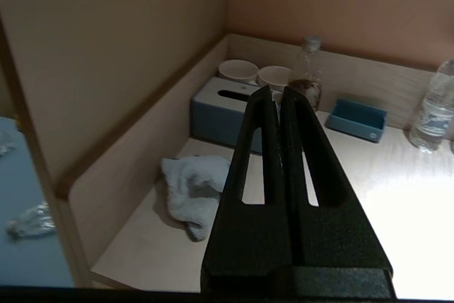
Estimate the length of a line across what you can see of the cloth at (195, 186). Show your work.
Physical size ≈ 12.5 cm
Edges: (195, 155), (195, 240)
Size in the image = 240 − 155 = 85 px
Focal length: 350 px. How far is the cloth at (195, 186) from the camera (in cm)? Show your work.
Depth = focal length × physical size ÷ size in the image = 350 × 12.5 ÷ 85 = 51.5 cm
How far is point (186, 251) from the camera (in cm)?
50.2
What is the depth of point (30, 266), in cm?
70.0
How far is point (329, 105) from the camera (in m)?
0.815
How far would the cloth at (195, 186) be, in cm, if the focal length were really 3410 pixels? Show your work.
Depth = focal length × physical size ÷ size in the image = 3410 × 12.5 ÷ 85 = 501.5 cm
